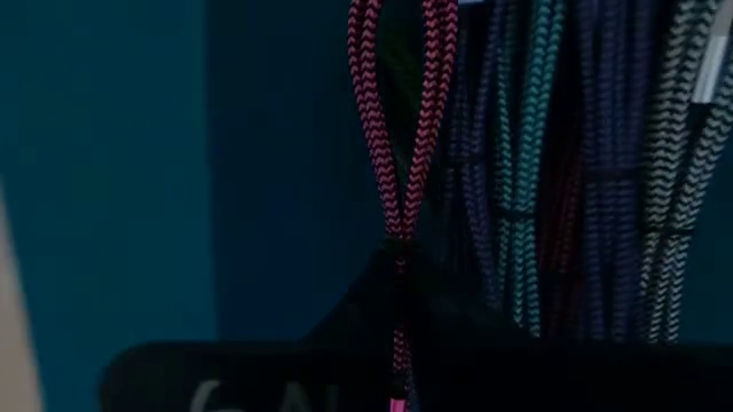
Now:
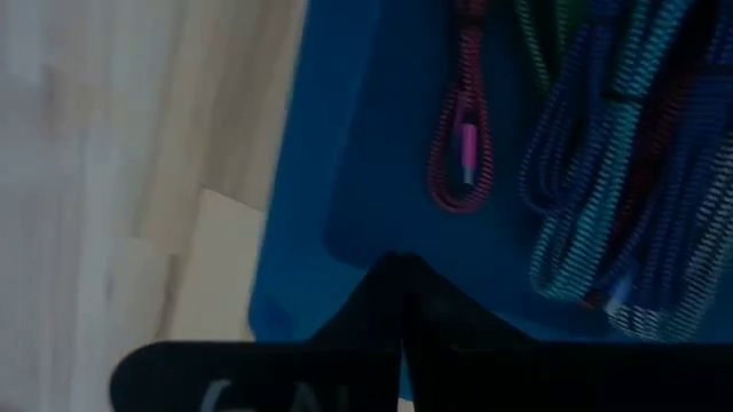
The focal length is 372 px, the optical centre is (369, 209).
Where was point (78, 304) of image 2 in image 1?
out of view
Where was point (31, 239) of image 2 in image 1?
out of view
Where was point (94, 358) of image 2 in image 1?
out of view
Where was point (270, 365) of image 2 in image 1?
on the gripper
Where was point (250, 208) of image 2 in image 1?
hidden
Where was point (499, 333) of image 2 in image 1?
on the gripper
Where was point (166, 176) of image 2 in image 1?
hidden
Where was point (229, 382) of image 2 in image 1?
on the gripper
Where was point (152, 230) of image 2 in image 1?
out of view
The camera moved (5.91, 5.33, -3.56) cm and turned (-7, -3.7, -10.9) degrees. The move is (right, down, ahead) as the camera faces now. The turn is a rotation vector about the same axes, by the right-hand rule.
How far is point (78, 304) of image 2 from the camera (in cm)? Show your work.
In image 1: out of view, so can't triangulate
Estimated depth ≈ 25.5 cm
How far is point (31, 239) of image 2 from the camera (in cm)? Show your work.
In image 1: out of view, so can't triangulate
Estimated depth ≈ 23.8 cm
